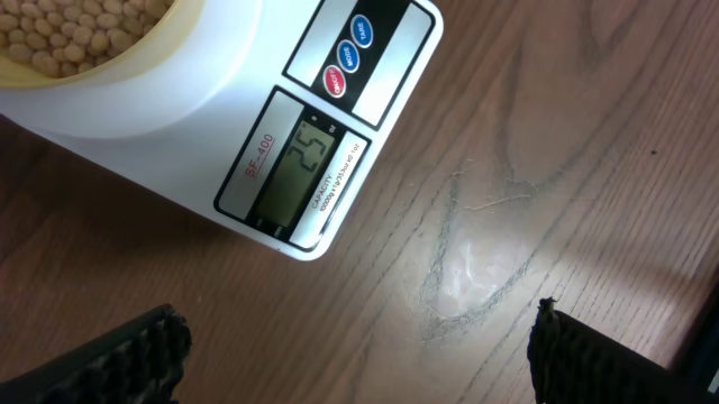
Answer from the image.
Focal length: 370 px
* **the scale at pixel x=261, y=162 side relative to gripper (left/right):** Left
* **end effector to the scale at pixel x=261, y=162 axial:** 10.0 centimeters
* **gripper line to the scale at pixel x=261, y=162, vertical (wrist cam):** Up: 1.1 centimeters
